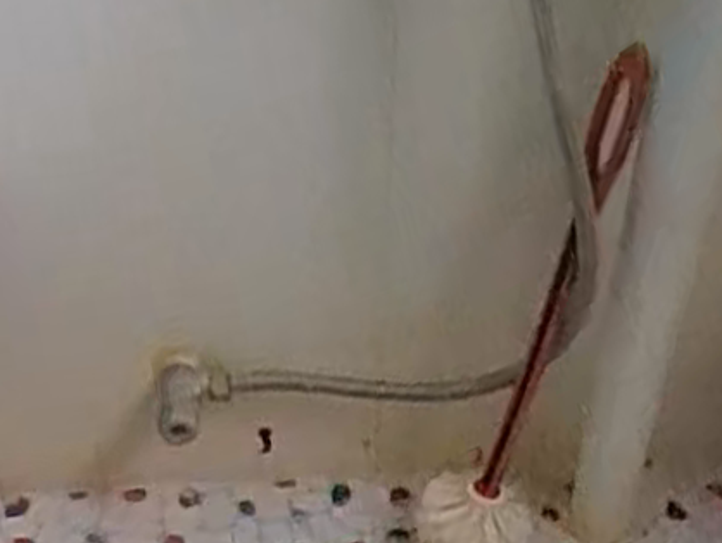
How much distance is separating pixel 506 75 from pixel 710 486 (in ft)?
1.17

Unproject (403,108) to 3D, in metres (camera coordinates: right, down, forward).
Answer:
(0.030, -0.116, 0.883)

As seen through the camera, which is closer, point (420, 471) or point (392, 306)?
point (420, 471)

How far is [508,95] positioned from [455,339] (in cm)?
28.6

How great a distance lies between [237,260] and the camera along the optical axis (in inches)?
40.37

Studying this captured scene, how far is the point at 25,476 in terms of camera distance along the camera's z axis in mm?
984

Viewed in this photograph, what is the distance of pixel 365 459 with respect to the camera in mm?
952

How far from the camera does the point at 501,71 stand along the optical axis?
0.85 metres

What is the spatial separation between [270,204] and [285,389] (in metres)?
0.16

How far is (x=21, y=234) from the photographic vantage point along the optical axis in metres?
1.05

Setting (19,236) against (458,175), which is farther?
(19,236)

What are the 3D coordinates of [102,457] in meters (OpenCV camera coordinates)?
(-0.201, 0.145, 0.966)

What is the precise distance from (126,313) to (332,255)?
0.606 ft

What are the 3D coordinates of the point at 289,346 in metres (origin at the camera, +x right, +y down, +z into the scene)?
(-0.063, 0.066, 1.085)

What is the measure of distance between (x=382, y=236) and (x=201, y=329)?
0.597 feet

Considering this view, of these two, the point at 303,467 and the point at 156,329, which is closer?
the point at 303,467

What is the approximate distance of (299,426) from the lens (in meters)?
0.93

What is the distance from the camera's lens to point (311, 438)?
0.94 m

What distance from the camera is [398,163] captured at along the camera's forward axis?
0.93m

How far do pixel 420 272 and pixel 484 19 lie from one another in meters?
0.30

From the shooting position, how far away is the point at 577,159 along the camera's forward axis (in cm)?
79.1
